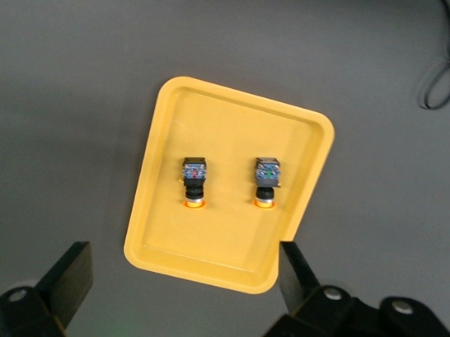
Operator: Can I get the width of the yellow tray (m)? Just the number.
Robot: 0.265
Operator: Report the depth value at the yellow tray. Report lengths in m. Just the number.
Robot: 0.557
